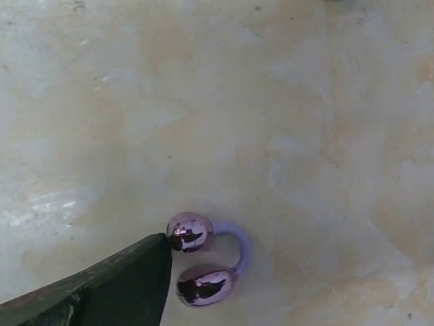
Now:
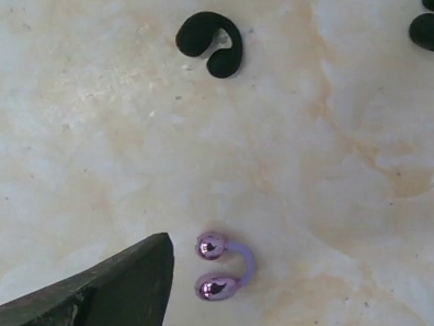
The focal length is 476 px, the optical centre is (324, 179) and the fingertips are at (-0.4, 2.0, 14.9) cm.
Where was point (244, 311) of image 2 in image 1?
[269, 306]
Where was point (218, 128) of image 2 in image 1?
[300, 65]
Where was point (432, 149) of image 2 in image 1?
out of view
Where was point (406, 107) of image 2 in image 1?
out of view
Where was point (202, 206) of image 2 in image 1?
[250, 163]
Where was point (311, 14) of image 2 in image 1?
out of view
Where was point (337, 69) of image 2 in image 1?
out of view
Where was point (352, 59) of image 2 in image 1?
out of view
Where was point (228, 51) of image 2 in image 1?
out of view
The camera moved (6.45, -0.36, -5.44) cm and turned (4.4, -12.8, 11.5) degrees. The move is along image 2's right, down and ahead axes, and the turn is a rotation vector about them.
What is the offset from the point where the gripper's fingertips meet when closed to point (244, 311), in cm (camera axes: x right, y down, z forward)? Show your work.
Same point in image 1: (269, 306)
Lens distortion: small
Corrected for the turn = (269, 306) rotated by (-4.4, 12.8, -11.5) degrees = (406, 345)
Shift in x = 406 - 244 = 162 px
Pixels from centre = 406 - 324 = 82 px
Depth = (focal length × move right - pixels from centre × move ahead) / shift = (476 × 6.45 - 82 × (-5.44)) / 162 = (3070.2 - (-446.08)) / 162 = 3516.28 / 162 = 21.7 cm
Right of the camera = (x - centre x) × depth / focal length = (244 - 324) × 21.7 / 476 = -3.6 cm
Down from the camera = (y - centre y) × depth / focal length = (311 - 179) × 21.7 / 476 = 6.0 cm
From the fingertips = (right, down, depth) - fingertips = (-3.6, 6.0, 21.7) - (-0.4, 2.0, 14.9) = (-3.2, 4.0, 6.8) cm
Between the fingers? no
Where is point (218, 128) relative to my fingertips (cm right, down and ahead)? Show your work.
Same point in image 1: (300, 65)
Lens distortion: small
Corrected for the turn = (300, 65) rotated by (-4.4, 12.8, -11.5) degrees = (387, 98)
Shift in x = 387 - 218 = 169 px
Pixels from centre = 387 - 324 = 63 px
Depth = (focal length × move right - pixels from centre × move ahead) / shift = (476 × 6.45 - 63 × (-5.44)) / 169 = (3070.2 - (-342.72)) / 169 = 3412.92 / 169 = 20.2 cm
Right of the camera = (x - centre x) × depth / focal length = (218 - 324) × 20.2 / 476 = -4.5 cm
Down from the camera = (y - centre y) × depth / focal length = (128 - 179) × 20.2 / 476 = -2.2 cm
From the fingertips = (right, down, depth) - fingertips = (-4.5, -2.2, 20.2) - (-0.4, 2.0, 14.9) = (-4.1, -4.2, 5.3) cm
Between the fingers? no
